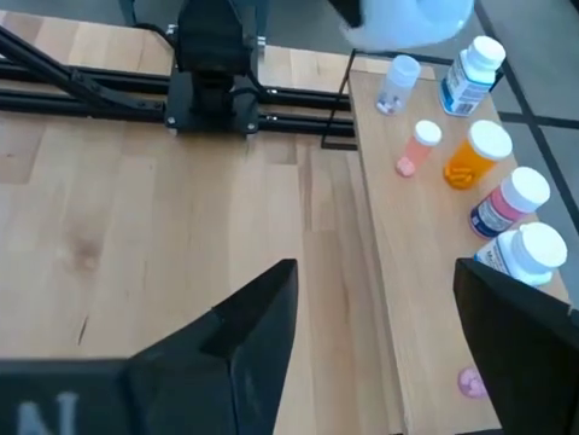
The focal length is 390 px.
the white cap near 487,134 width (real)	1.8in
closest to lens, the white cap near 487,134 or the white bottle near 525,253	the white bottle
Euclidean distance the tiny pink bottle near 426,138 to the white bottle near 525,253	5.3in
